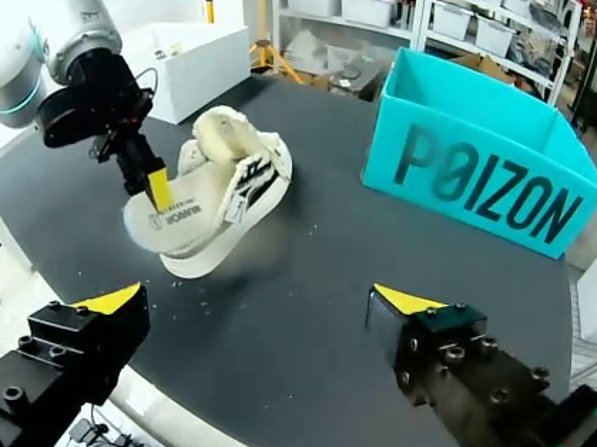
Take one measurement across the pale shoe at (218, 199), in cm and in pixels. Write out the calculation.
Real size ≈ 11.7 cm
Edge pixels: (178, 165), (251, 227)
Size in pixels = √((251 − 178)² + (227 − 165)²) = 96 px
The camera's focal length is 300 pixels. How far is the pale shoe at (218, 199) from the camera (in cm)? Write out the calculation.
Depth = focal length × real size / size in pixels = 300 × 11.7 / 96 = 36.6 cm
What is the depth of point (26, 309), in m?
0.968
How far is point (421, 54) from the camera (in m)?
0.511
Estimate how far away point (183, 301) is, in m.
0.316
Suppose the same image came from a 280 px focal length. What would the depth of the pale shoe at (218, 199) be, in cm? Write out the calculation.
Depth = focal length × real size / size in pixels = 280 × 11.7 / 96 = 34.1 cm
